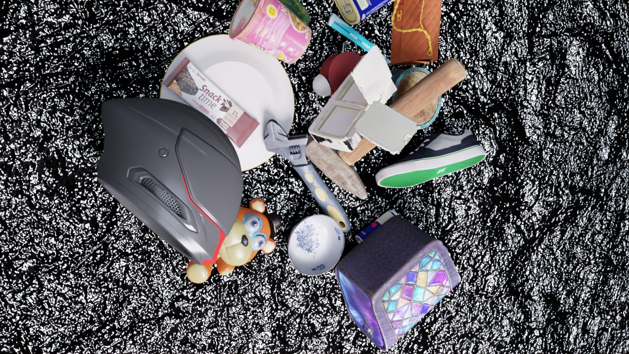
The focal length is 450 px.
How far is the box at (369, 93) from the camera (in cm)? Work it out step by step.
Edge pixels: (383, 55), (317, 141)
True size across the view ≈ 16.6 cm
Apparent size = √((383 − 317)² + (141 − 55)²) = 108 px
Depth = focal length × true size ÷ apparent size = 450 × 16.6 ÷ 108 = 69.2 cm
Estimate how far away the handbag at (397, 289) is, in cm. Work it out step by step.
Edge pixels: (354, 322), (438, 240)
True size across the view ≈ 23.0 cm
Apparent size = √((438 − 354)² + (322 − 240)²) = 117 px
Depth = focal length × true size ÷ apparent size = 450 × 23.0 ÷ 117 = 88.5 cm
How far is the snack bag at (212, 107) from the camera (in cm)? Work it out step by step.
Edge pixels: (173, 69), (251, 134)
True size across the view ≈ 16.2 cm
Apparent size = √((251 − 173)² + (134 − 69)²) = 102 px
Depth = focal length × true size ÷ apparent size = 450 × 16.2 ÷ 102 = 71.5 cm
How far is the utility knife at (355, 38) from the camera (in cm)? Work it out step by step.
Edge pixels: (329, 18), (390, 63)
True size across the view ≈ 14.0 cm
Apparent size = √((390 − 329)² + (63 − 18)²) = 76 px
Depth = focal length × true size ÷ apparent size = 450 × 14.0 ÷ 76 = 82.9 cm
